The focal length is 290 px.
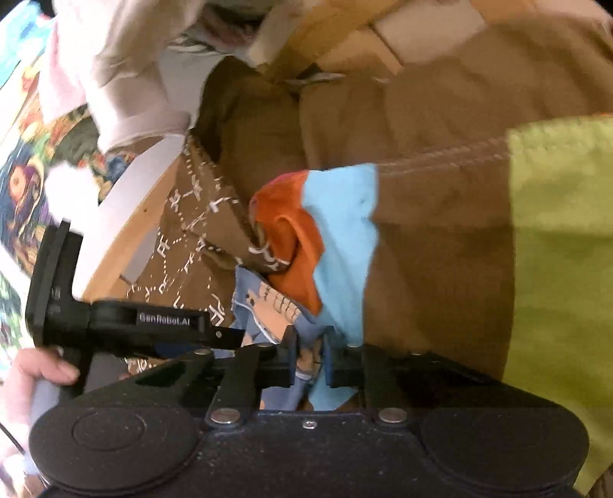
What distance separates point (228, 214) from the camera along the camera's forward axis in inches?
8.43

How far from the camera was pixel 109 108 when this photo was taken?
234 millimetres

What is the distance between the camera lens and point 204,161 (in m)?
0.294

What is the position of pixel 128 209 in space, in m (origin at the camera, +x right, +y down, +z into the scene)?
(-0.414, -0.126, 0.547)

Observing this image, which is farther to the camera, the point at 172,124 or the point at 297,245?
the point at 172,124

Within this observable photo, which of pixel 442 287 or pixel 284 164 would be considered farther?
pixel 284 164

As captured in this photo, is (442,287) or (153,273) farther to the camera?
(153,273)

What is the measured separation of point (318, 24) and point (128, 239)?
0.525 metres

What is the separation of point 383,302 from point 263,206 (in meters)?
0.110

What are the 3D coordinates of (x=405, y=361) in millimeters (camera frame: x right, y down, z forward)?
(31, 31, 85)

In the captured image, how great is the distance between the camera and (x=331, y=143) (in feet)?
0.594

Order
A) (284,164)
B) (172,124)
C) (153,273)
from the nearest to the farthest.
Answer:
(284,164)
(172,124)
(153,273)

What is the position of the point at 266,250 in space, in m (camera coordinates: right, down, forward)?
(-0.028, -0.009, 0.183)

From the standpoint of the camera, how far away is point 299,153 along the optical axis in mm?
260

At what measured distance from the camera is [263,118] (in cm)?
31.3

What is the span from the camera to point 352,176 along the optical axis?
0.426 ft

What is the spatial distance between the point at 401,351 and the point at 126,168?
0.662 meters

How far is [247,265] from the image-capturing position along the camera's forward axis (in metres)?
0.211

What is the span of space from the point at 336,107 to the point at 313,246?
117 mm

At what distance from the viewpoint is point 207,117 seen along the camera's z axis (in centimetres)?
36.5

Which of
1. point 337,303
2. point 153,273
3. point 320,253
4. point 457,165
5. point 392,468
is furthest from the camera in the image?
point 153,273

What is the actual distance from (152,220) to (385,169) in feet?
1.773
